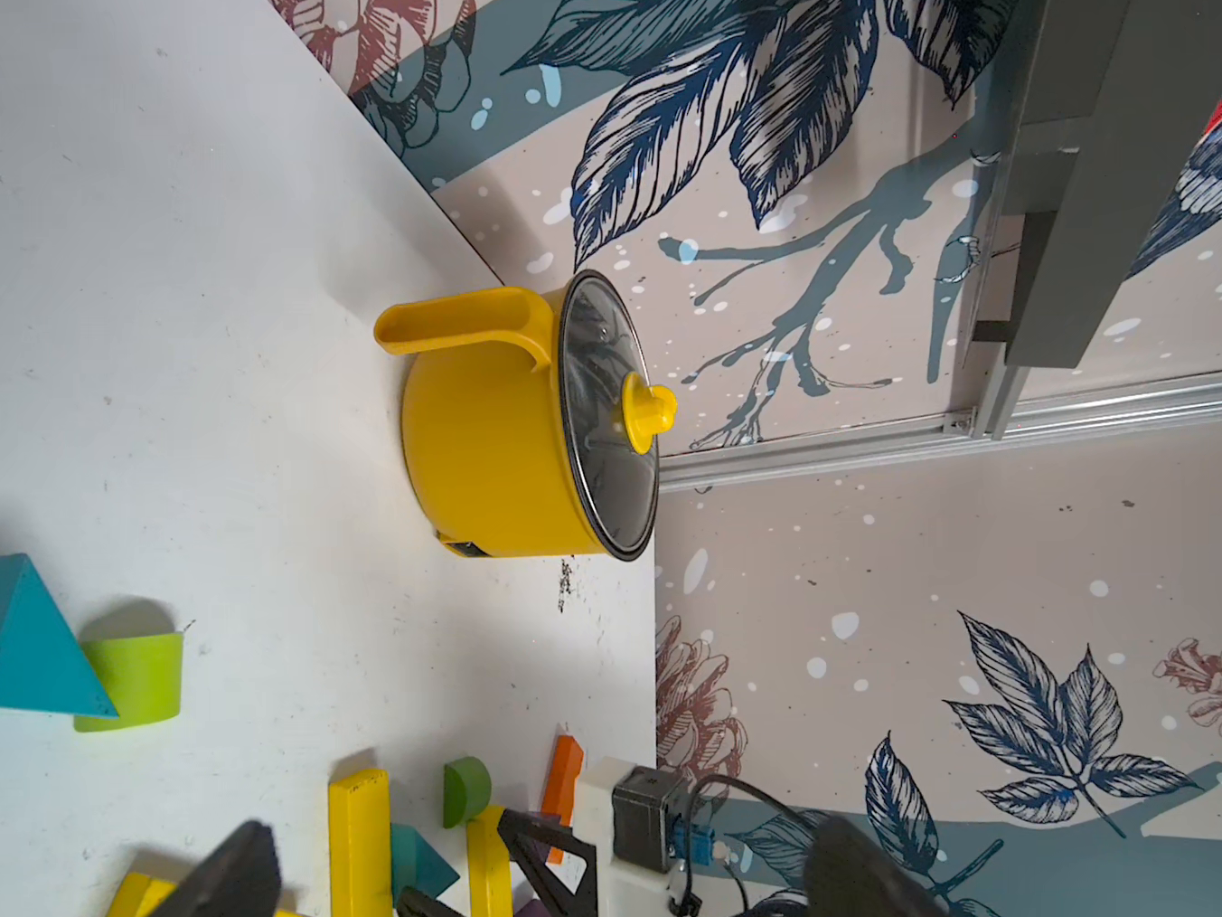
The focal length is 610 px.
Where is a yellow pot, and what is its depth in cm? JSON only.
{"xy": [535, 414], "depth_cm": 33.1}
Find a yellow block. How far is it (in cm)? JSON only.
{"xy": [360, 829], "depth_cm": 30.9}
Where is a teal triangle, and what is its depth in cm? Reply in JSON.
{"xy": [16, 663], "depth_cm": 17.8}
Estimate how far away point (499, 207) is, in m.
0.506
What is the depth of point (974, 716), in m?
0.670
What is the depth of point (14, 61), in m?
0.220
